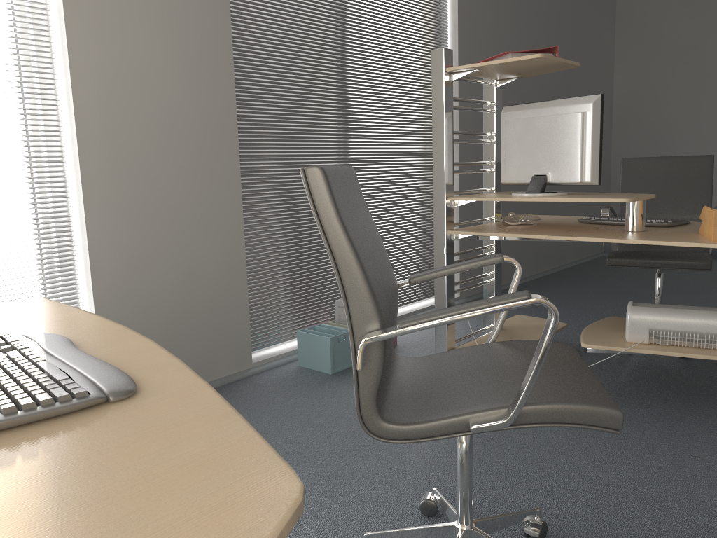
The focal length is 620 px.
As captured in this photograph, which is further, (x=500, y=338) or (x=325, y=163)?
(x=325, y=163)

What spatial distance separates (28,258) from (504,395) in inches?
77.8

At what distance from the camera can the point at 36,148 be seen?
8.23 ft

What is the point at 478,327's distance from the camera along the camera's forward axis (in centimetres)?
400

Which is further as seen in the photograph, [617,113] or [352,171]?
[617,113]

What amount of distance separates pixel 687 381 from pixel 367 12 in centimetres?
271

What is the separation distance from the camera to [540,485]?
6.64 feet

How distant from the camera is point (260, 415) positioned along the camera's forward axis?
2.68 meters

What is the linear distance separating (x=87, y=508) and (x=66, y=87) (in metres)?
2.29

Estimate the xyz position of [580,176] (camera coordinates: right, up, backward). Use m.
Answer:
(0.94, 0.39, -2.64)

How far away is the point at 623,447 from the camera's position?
2.27m

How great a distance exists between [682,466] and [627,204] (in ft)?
3.57

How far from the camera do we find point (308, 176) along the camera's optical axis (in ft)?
4.15

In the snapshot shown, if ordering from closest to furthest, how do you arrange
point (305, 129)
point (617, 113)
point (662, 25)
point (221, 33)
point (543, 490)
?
1. point (543, 490)
2. point (221, 33)
3. point (305, 129)
4. point (662, 25)
5. point (617, 113)

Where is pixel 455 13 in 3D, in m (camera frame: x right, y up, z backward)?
(0.69, 1.81, -4.40)

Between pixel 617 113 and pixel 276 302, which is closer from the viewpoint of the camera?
pixel 276 302

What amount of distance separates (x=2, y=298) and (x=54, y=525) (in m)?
2.13

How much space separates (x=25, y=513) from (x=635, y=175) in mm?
3715

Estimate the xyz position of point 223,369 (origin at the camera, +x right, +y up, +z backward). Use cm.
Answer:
(-68, -50, -310)

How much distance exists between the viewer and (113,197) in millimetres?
2597

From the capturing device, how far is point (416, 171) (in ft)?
14.1

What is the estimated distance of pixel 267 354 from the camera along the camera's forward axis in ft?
11.1

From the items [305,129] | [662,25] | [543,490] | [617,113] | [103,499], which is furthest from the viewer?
[617,113]
